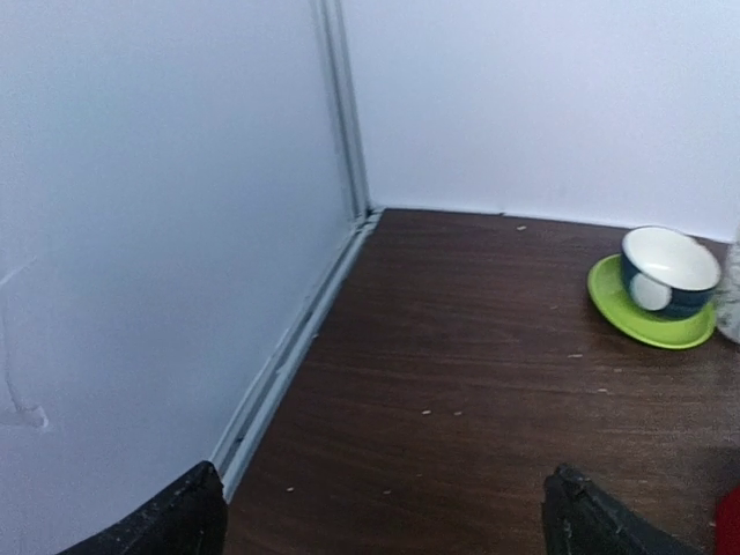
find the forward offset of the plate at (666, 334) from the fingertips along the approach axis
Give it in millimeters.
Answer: 207 mm.
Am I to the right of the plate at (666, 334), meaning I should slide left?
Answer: Nope.
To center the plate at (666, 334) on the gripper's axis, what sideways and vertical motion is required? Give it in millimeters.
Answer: Right 281 mm / down 83 mm.
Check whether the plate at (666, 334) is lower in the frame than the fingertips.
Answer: Nope.
